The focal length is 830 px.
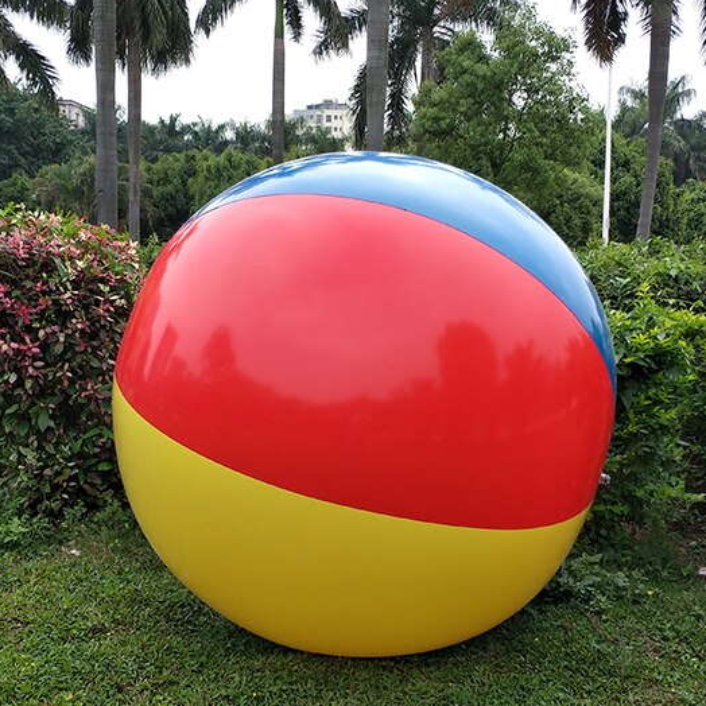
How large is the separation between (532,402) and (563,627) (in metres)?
1.41

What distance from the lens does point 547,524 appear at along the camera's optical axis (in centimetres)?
318

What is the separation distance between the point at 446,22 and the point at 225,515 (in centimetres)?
2776

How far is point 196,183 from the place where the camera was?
1536 inches

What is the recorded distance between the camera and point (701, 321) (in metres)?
4.78

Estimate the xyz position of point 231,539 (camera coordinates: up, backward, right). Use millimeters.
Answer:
(-693, -3063, -450)

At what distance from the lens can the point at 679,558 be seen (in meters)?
4.73

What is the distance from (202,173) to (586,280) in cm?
3760

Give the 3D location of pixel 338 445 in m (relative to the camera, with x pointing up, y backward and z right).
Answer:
(-0.32, -2.87, -0.05)

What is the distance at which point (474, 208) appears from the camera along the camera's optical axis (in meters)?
3.29

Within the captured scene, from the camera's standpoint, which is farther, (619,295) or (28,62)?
(28,62)

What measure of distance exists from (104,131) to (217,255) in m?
12.7

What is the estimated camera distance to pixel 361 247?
9.98 ft

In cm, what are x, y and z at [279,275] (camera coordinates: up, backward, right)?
(28, -305, -26)

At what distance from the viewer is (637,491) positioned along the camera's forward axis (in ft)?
14.5

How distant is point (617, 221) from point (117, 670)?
3531cm

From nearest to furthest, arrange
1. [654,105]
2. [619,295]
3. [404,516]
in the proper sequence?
[404,516] < [619,295] < [654,105]

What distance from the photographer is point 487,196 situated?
3.45 metres

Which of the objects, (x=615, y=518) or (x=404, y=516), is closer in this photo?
(x=404, y=516)

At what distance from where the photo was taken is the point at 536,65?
2217cm

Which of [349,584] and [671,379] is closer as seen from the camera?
[349,584]

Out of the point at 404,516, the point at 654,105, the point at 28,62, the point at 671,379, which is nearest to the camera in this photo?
the point at 404,516

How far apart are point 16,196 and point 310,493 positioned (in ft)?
161
